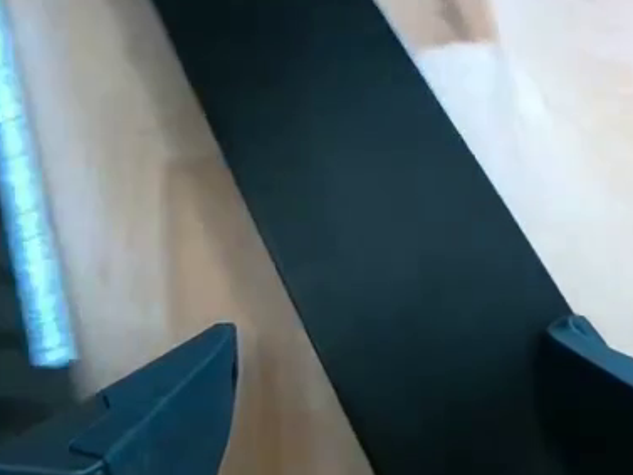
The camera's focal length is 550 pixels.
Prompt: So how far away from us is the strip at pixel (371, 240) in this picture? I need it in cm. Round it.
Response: 10 centimeters

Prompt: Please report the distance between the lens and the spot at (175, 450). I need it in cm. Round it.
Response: 7 centimeters

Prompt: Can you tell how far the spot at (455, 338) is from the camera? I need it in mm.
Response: 94 millimeters

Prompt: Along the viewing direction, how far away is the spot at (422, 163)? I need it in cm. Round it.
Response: 10 centimeters

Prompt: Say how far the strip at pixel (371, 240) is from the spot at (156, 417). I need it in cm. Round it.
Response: 5 centimeters

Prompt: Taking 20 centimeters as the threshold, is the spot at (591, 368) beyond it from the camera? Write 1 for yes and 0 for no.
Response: 0

